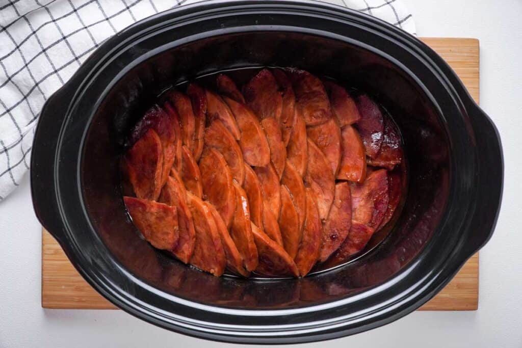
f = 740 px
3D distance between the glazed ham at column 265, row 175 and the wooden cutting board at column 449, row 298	21.5 cm
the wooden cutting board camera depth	70.6 cm
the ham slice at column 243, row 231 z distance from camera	64.2 cm
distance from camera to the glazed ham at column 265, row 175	66.2 cm
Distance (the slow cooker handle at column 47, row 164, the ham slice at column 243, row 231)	17.3 cm
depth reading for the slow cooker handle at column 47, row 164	59.6 cm
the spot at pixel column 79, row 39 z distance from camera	69.7 cm
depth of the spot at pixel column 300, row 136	66.0 cm
